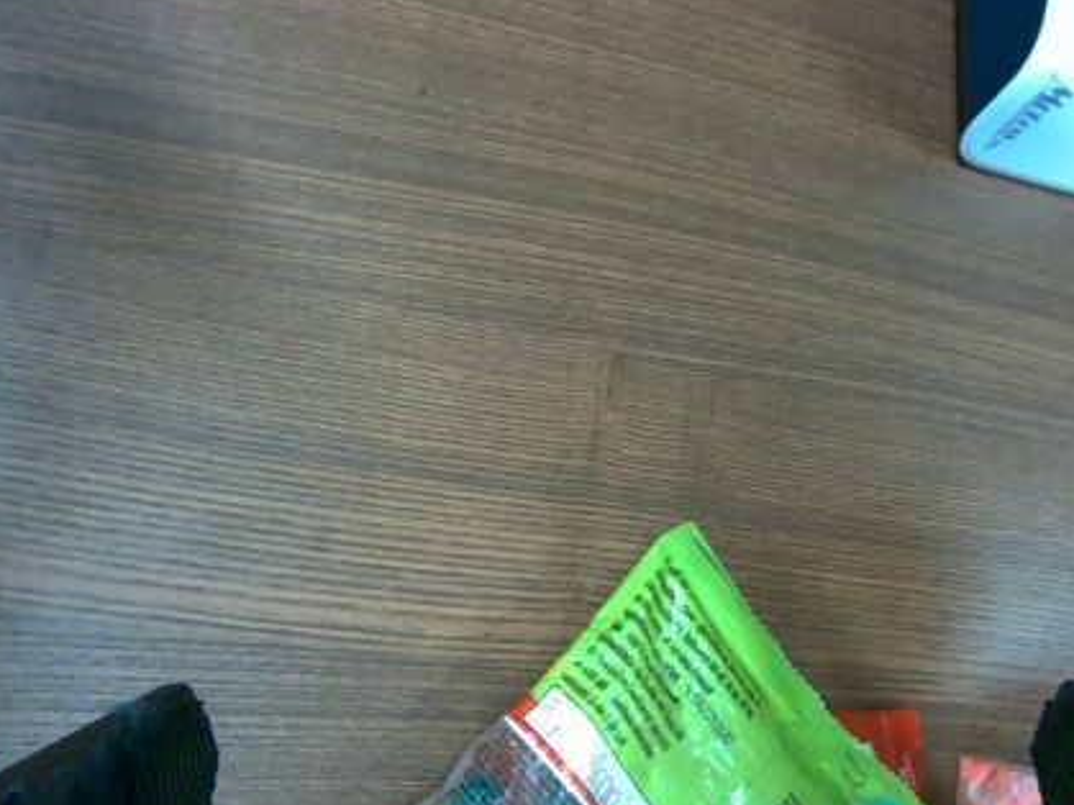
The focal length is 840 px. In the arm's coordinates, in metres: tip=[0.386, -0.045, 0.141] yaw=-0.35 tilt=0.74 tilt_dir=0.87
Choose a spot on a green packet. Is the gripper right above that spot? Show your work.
Green packet: pixel (670, 778)
Spot straight below the gripper: (464, 671)
Gap right in the picture ≈ 0.054 m
Gap up in the picture ≈ -0.027 m
Picture right, in the arm's axes = (cos(yaw), sin(yaw)) = (cos(-0.35), sin(-0.35)) = (0.939, -0.343)
Picture up, in the arm's axes = (-sin(yaw), cos(yaw)) = (0.343, 0.939)
Move = gap right × picture right + gap up × picture up = 0.054 × (0.939, -0.343) + (-0.027) × (0.343, 0.939) = (0.041, -0.044) m
New position = tip + move = (0.386, -0.045) + (0.041, -0.044) = (0.427, -0.089) m
Distance to move = √(0.041² + (-0.044)²) = 0.060 m
Lined up (within 0.02 m)? 0.060 ≥ 0.02, so no
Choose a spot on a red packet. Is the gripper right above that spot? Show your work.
Red packet: pixel (888, 729)
Spot straight below the gripper: (464, 671)
Gap right in the picture ≈ 0.137 m
Gap up in the picture ≈ -0.019 m
Picture right, in the arm's axes = (cos(yaw), sin(yaw)) = (cos(-0.35), sin(-0.35)) = (0.939, -0.343)
Picture up, in the arm's axes = (-sin(yaw), cos(yaw)) = (0.343, 0.939)
Move = gap right × picture right + gap up × picture up = 0.137 × (0.939, -0.343) + (-0.019) × (0.343, 0.939) = (0.122, -0.065) m
New position = tip + move = (0.386, -0.045) + (0.122, -0.065) = (0.508, -0.110) m
Distance to move = √(0.122² + (-0.065)²) = 0.138 m
Lined up (within 0.02 m)? 0.138 ≥ 0.02, so no
